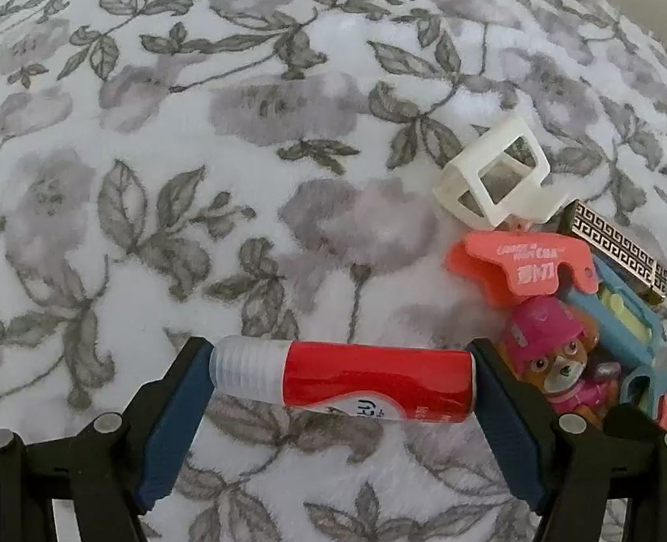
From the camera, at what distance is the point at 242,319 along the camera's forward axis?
15.8cm

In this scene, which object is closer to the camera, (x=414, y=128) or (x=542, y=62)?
(x=414, y=128)

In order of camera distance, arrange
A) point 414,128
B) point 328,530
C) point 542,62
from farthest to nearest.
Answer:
point 542,62, point 414,128, point 328,530

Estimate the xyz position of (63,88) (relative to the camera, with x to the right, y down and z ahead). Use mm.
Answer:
(-163, -105, 180)

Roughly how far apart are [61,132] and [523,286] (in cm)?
24.0

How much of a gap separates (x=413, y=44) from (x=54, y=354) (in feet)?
0.827

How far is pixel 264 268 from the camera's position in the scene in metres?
0.164

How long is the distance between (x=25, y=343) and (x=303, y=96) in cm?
18.2

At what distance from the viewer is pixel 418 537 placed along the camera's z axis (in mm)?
141

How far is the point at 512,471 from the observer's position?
7.7 centimetres

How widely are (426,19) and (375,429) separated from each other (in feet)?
0.773

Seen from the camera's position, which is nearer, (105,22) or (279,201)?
(279,201)

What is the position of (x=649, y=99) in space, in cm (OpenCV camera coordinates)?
(25.6, -13.1, 22.2)

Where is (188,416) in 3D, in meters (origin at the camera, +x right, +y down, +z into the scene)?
(-0.037, 0.038, 0.093)

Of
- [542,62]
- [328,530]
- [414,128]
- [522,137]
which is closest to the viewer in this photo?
[328,530]

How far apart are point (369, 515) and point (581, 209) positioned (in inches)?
6.86

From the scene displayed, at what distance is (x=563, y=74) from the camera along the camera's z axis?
21.2 cm

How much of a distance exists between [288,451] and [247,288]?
69 mm

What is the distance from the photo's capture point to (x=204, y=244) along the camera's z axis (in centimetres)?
16.4

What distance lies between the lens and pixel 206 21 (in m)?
0.199

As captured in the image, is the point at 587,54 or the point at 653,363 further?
the point at 587,54

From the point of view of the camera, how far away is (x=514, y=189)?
0.525 ft

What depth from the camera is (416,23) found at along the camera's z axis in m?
0.210
